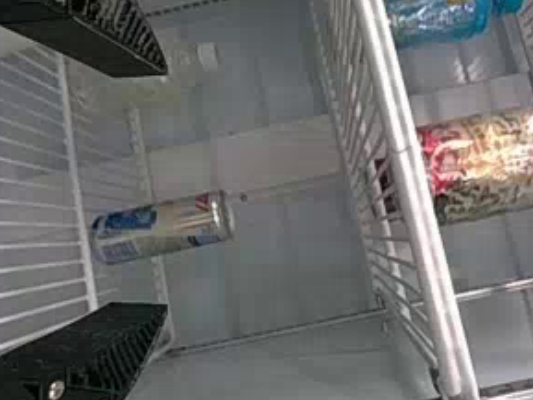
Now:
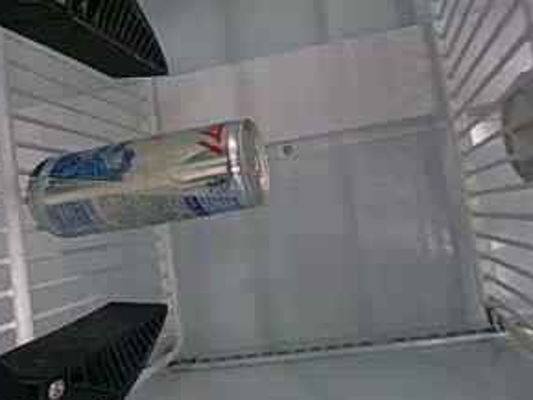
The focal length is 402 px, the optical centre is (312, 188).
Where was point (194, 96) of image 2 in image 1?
[176, 163]
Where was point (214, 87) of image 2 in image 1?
[191, 157]
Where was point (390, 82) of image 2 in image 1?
[310, 151]
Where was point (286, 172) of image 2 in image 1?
[244, 213]
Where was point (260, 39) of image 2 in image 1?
[222, 122]
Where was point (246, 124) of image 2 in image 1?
[221, 193]
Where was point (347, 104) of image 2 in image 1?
[283, 166]
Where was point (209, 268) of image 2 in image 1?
[191, 284]
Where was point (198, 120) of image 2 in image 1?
[180, 180]
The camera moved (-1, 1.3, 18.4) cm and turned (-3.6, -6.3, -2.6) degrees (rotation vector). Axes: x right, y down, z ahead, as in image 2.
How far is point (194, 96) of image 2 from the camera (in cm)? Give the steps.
Match in image 1: (176, 163)
Lens distortion: small
Without the rotation = (176, 163) rotated by (3.6, 6.3, 2.6) degrees = (225, 134)
Shift in y = 134 - 96 = 38 px
Pixels from centre = 134 - 188 = -54 px
Depth = (focal length * move down - pixels from centre * move ahead) / shift = (402 * 1.3 - (-54) * 18.4) / 38 = (522.6 - (-993.6)) / 38 = 1516.2 / 38 = 39.9 cm
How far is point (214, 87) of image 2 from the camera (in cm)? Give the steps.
Match in image 1: (191, 157)
Lens distortion: small
Without the rotation = (191, 157) rotated by (3.6, 6.3, 2.6) degrees = (239, 128)
Shift in y = 128 - 87 = 41 px
Pixels from centre = 128 - 188 = -60 px
Depth = (focal length * move down - pixels from centre * move ahead) / shift = (402 * 1.3 - (-60) * 18.4) / 41 = (522.6 - (-1104)) / 41 = 1626.6 / 41 = 39.7 cm
